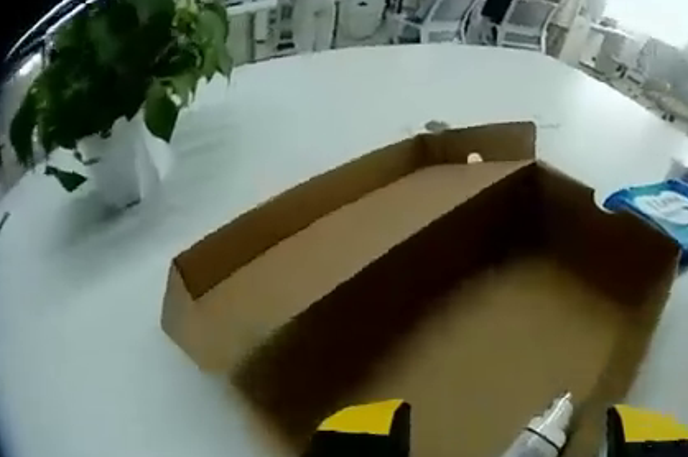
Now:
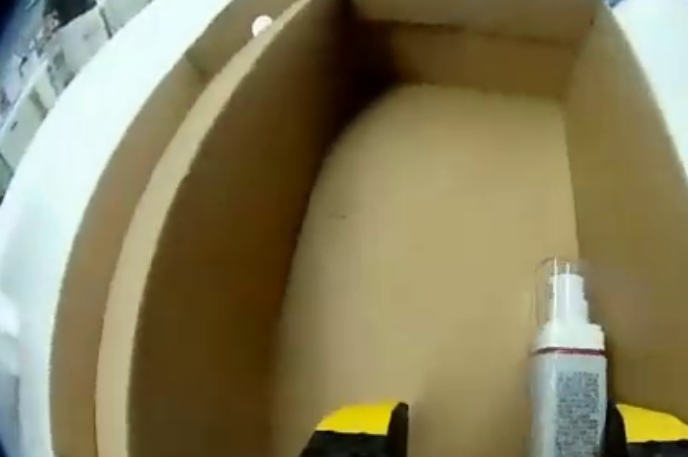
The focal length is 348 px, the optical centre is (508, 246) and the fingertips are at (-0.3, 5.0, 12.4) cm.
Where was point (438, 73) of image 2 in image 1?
[566, 256]
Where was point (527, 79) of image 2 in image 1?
[617, 285]
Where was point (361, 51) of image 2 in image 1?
[526, 213]
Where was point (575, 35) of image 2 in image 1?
[655, 270]
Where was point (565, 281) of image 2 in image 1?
[561, 403]
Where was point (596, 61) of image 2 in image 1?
[658, 290]
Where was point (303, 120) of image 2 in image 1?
[474, 245]
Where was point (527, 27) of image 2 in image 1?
[628, 250]
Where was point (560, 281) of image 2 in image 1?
[558, 402]
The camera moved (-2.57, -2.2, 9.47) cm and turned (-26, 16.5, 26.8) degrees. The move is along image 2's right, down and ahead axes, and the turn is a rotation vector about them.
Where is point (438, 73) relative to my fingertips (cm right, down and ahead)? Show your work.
Same point in image 1: (566, 256)
Lens distortion: too large to triangulate
Depth: about 20.4 cm
Right of the camera: about -4.6 cm
Down from the camera: about -11.4 cm
Offset = (right, down, depth) - fingertips = (-4.6, -11.4, 20.4) - (-0.3, 5.0, 12.4) = (-4.3, -16.4, 8.0) cm
Between the fingers? no
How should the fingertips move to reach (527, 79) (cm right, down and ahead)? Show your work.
Same point in image 1: (617, 285)
Lens distortion: too large to triangulate
Depth: about 21.1 cm
Right of the camera: about 1.2 cm
Down from the camera: about -11.1 cm
Offset = (right, down, depth) - fingertips = (1.2, -11.1, 21.1) - (-0.3, 5.0, 12.4) = (1.5, -16.1, 8.7) cm
Between the fingers? no
